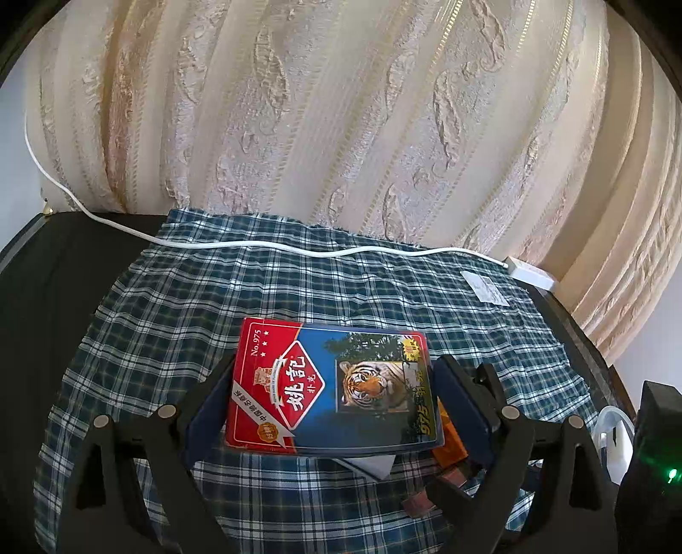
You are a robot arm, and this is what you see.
I'm trying to tell which is farther from the camera, point 381,493 or point 466,266.
Answer: point 466,266
Compared with point 195,286, is point 218,380 farther from the camera?
Answer: No.
Need depth of point 222,249 from the camera. Report lengths in centimeters.
Answer: 31
At what distance from the camera does point 389,151 appear (centimeters)?
Answer: 33
Compute the depth of point 265,187 in camera coordinates. Report lengths in centimeters.
Answer: 35
